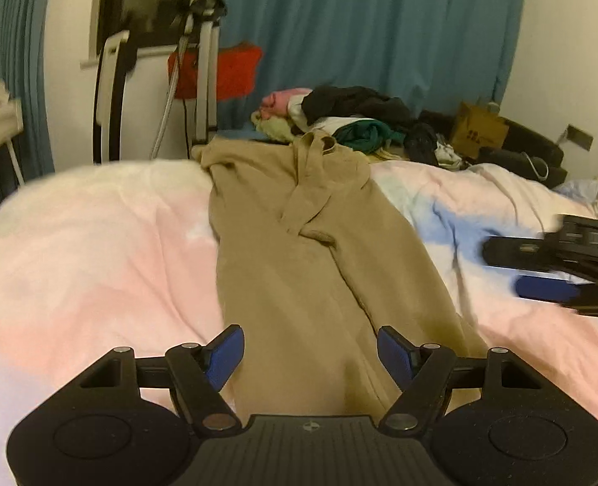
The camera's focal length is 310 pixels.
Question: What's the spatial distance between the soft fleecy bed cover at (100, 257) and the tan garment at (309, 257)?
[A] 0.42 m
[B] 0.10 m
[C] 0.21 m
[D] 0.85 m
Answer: C

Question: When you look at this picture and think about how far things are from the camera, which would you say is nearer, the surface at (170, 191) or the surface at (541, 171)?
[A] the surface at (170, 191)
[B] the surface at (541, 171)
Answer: A

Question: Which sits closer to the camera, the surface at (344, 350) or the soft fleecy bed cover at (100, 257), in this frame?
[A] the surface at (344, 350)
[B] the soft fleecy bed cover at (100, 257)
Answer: A

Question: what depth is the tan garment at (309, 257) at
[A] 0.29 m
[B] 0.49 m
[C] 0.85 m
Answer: A

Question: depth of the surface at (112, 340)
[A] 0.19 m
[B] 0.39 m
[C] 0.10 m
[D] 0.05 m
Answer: A

